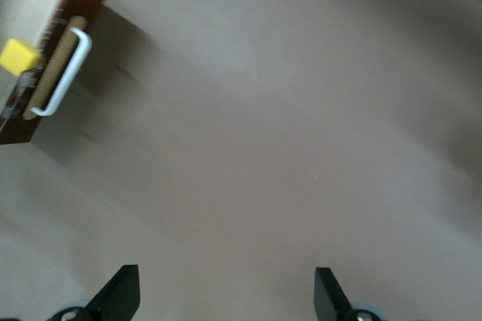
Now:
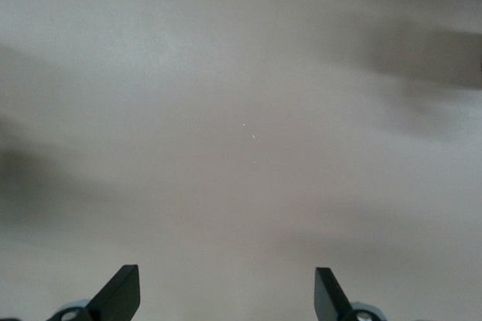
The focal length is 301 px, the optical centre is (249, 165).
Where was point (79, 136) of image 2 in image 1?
[163, 112]
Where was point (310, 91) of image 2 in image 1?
[383, 155]
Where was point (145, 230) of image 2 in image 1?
[184, 217]
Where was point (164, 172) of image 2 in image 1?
[223, 173]
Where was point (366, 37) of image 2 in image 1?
[453, 127]
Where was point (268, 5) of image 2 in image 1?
[376, 66]
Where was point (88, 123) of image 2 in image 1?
[176, 105]
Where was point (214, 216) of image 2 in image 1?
[250, 230]
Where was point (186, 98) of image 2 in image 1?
[270, 117]
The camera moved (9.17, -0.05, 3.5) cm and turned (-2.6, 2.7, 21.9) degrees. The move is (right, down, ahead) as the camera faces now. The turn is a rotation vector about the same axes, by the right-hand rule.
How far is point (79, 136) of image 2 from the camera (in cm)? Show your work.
In image 1: (163, 112)
Lens distortion: small
With the camera's turn undone = (163, 112) rotated by (2.6, -2.7, -21.9) degrees = (131, 137)
Shift in x = 131 - 79 = 52 px
Pixels from centre = 131 - 249 = -118 px
Depth = (focal length · move right - pixels from centre · move ahead) / shift = (301 · 9.17 - (-118) · 3.5) / 52 = (2760.17 - (-413)) / 52 = 3173.17 / 52 = 61.0 cm
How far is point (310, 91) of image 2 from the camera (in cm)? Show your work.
In image 1: (383, 155)
Lens distortion: small
With the camera's turn undone = (383, 155) rotated by (2.6, -2.7, -21.9) degrees = (352, 96)
Shift in x = 352 - 310 = 42 px
Pixels from centre = 352 - 249 = 103 px
Depth = (focal length · move right - pixels from centre · move ahead) / shift = (301 · 9.17 - 103 · 3.5) / 42 = (2760.17 - 360.5) / 42 = 2399.67 / 42 = 57.1 cm
